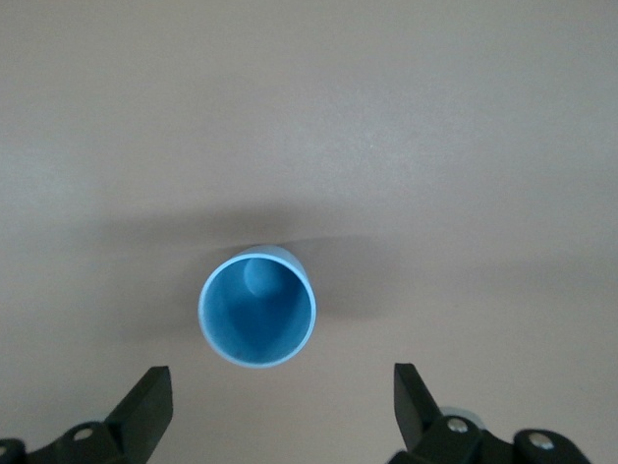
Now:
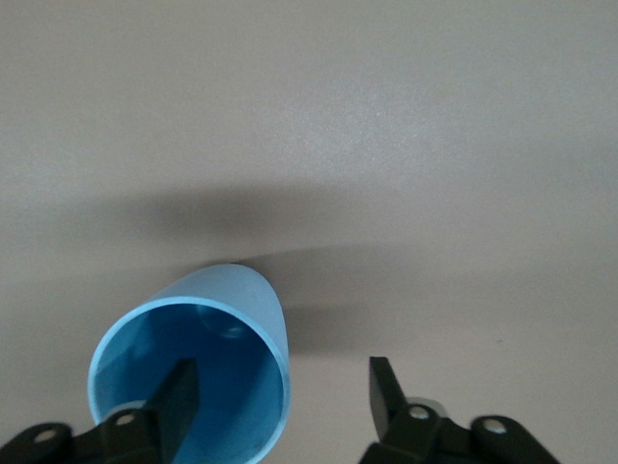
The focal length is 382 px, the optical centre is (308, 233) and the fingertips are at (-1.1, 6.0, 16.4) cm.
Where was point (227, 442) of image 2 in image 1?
[275, 346]
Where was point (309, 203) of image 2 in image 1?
[322, 208]
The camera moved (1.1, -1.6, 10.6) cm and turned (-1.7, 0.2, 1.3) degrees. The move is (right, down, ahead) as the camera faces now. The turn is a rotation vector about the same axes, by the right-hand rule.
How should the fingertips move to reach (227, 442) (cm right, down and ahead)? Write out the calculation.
Match in image 1: (275, 346)
Lens distortion: small
With the camera's turn undone = (275, 346) rotated by (1.7, -0.2, -1.3) degrees = (276, 335)
Parallax in y = 335 - 442 = -107 px
Pixels from centre = 335 - 233 = 102 px
Depth = (focal length * move down - pixels from centre * move ahead) / parallax = (382 * (-1.6) - 102 * 10.6) / (-107) = (-611.2 - 1081.2) / (-107) = -1692.4 / (-107) = 15.8 cm
Right of the camera ≈ -3.4 cm
Down from the camera ≈ 8.8 cm
Offset = (right, down, depth) - fingertips = (-3.4, 8.8, 15.8) - (-1.1, 6.0, 16.4) = (-2.3, 2.8, -0.6) cm
Between the fingers? no
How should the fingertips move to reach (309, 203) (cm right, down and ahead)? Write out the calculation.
Match in image 1: (322, 208)
Lens distortion: small, but the shift is too small to rely on once the turn is undone
Depth ≈ 23.3 cm
Right of the camera = (x - centre x) * depth / focal length = (309 - 308) * 23.3 / 382 = 0.1 cm
Down from the camera = (y - centre y) * depth / focal length = (203 - 233) * 23.3 / 382 = -1.8 cm
Offset = (right, down, depth) - fingertips = (0.1, -1.8, 23.3) - (-1.1, 6.0, 16.4) = (1.2, -7.8, 6.9) cm
Between the fingers? no
